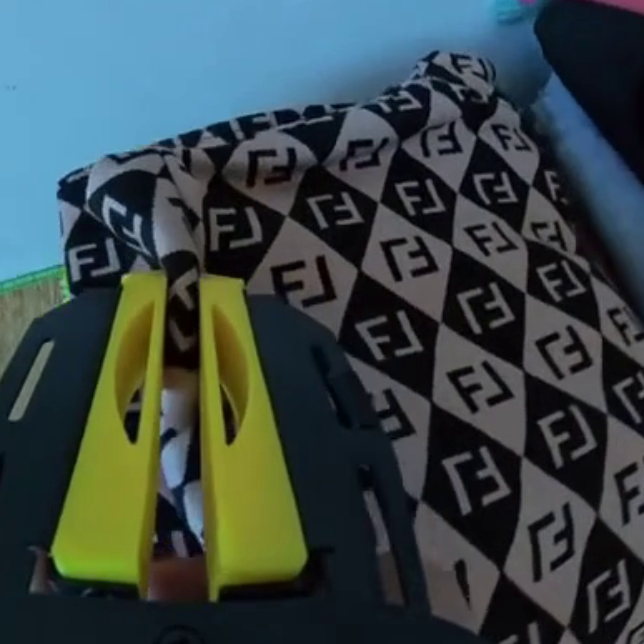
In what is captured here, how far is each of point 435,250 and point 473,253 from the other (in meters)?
0.024

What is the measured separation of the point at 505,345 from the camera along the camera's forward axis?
23.4cm

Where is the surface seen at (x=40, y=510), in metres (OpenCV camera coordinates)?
(-0.040, 0.029, 0.058)

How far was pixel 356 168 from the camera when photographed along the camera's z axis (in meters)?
0.273

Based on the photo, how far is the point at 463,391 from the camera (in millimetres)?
218

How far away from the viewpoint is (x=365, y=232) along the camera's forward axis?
0.254 m

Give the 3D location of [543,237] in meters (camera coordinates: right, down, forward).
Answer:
(0.142, -0.050, 0.286)

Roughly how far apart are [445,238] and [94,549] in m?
0.243

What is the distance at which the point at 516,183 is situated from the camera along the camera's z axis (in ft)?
0.976

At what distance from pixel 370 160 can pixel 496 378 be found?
0.144m

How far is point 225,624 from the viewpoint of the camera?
49mm

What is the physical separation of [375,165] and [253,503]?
243mm

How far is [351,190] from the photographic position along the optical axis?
0.872 feet

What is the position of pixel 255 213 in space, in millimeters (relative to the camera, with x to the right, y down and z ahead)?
(-34, -57, 244)

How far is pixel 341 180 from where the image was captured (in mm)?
268

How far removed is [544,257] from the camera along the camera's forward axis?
10.71 inches
